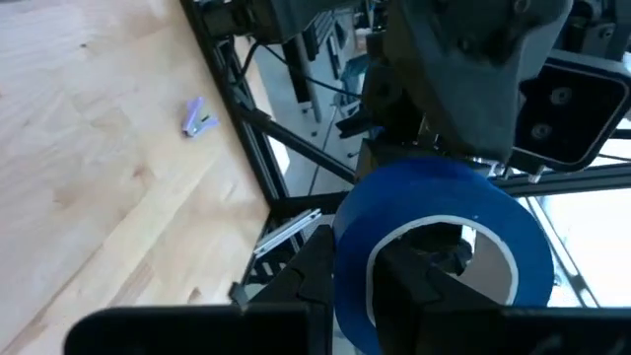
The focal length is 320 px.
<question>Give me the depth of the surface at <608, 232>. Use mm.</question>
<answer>approx. 2927 mm</answer>
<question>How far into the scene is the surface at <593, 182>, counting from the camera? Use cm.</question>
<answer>approx. 52.0 cm</answer>
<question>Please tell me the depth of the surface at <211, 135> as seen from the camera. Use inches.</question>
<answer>approx. 19.4 in</answer>
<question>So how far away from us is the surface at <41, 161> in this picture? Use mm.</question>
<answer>approx. 259 mm</answer>
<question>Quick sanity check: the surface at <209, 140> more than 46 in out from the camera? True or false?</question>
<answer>false</answer>
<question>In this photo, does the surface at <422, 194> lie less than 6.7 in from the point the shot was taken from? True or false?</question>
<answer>true</answer>
